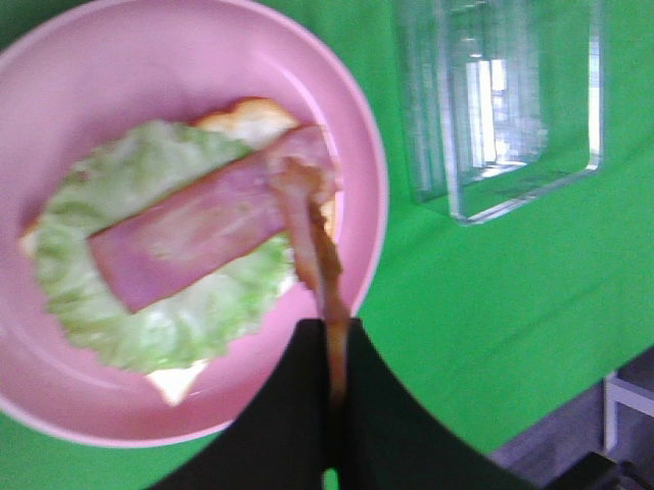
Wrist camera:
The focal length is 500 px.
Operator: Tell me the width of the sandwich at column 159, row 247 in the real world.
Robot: 14.4 centimeters
